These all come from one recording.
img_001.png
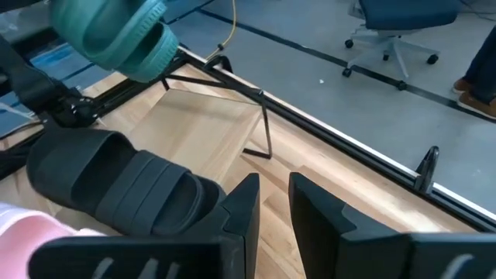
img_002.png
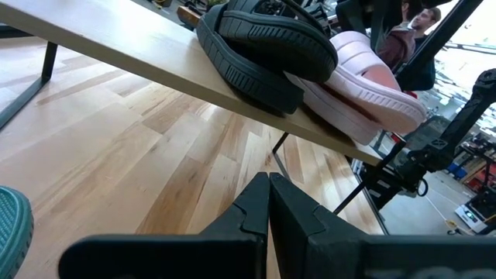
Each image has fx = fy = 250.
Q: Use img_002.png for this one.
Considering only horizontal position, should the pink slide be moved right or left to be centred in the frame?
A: left
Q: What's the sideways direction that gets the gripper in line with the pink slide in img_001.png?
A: left
